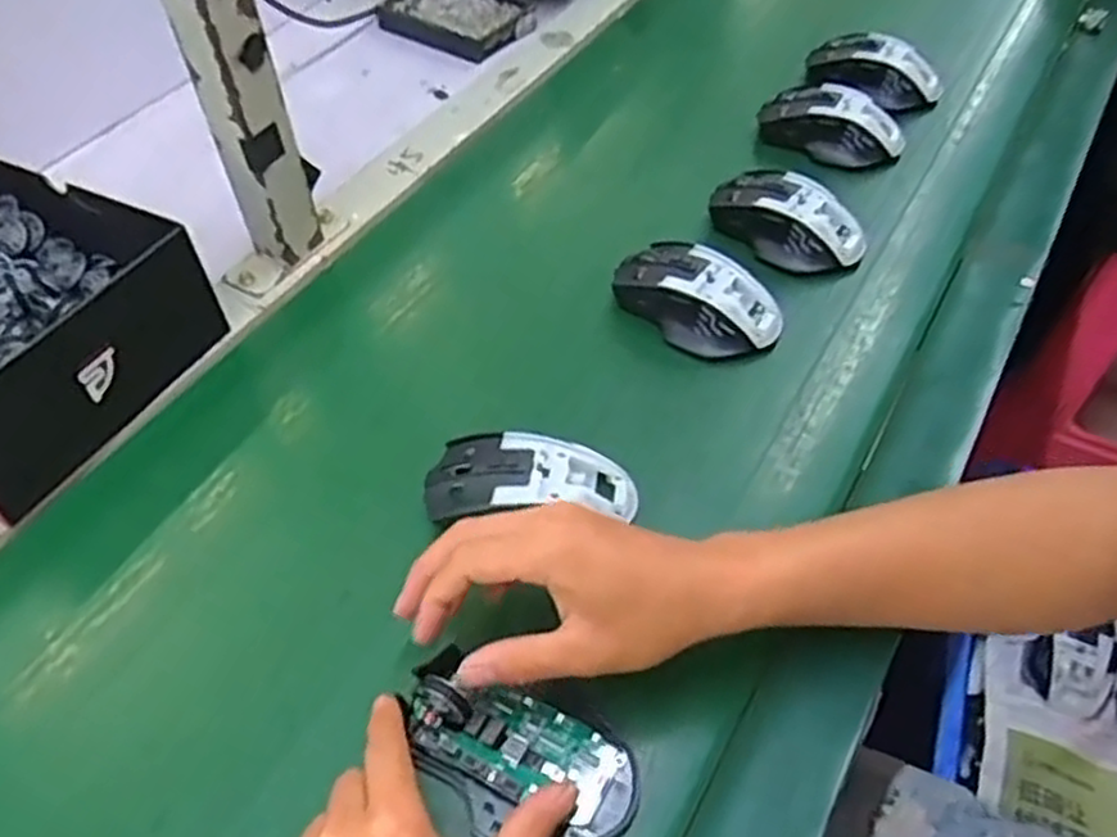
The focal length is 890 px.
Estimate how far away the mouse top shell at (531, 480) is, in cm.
49.3
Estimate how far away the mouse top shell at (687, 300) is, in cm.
59.3
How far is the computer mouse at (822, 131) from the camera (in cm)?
72.4
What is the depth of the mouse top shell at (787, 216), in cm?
64.4
